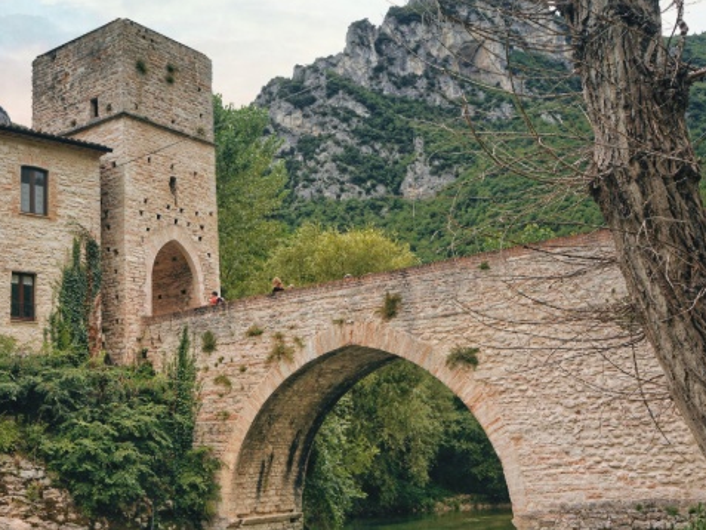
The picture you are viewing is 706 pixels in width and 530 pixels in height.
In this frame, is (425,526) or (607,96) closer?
(607,96)

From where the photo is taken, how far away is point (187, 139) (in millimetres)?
22880

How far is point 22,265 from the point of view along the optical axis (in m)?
19.0

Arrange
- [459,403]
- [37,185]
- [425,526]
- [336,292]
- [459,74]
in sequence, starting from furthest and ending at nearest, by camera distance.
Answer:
[459,403]
[425,526]
[37,185]
[336,292]
[459,74]

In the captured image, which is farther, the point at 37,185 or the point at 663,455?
the point at 37,185

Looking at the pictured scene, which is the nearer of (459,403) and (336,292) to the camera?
(336,292)

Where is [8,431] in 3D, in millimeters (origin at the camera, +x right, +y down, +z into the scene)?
(-7331, 3543, 16084)

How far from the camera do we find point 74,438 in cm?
1628

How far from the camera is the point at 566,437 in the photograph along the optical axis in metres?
13.6

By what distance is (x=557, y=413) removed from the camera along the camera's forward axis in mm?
13780

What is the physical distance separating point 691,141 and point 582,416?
9431mm

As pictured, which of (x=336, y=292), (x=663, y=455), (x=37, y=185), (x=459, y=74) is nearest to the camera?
(x=459, y=74)

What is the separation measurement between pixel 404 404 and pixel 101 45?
1471 centimetres

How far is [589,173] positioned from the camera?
15.6 ft

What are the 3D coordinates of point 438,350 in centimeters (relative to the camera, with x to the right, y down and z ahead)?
(159, 161, 1508)

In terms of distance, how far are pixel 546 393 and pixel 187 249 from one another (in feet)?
39.4

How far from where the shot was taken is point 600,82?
192 inches

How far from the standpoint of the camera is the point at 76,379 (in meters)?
17.0

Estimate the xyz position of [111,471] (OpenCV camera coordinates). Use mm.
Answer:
(-5098, 4370, 16177)

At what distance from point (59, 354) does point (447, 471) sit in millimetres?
23455

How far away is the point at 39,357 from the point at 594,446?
12.0 m

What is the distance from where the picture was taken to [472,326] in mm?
14700

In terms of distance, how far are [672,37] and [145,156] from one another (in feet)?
60.3
